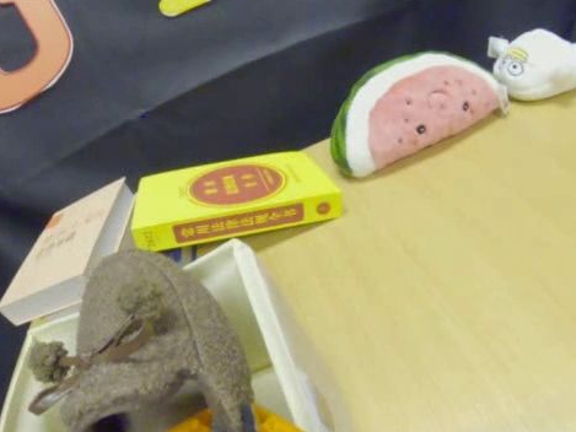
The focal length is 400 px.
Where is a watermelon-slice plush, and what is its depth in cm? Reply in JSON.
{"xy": [425, 96], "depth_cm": 49.7}
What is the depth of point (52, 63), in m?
0.665
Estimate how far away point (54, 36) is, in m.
0.636
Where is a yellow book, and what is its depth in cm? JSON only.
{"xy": [256, 194], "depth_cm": 50.4}
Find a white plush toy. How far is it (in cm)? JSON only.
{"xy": [539, 63], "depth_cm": 47.7}
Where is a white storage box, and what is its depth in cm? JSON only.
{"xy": [294, 390], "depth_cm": 14.9}
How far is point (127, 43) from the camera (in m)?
0.671
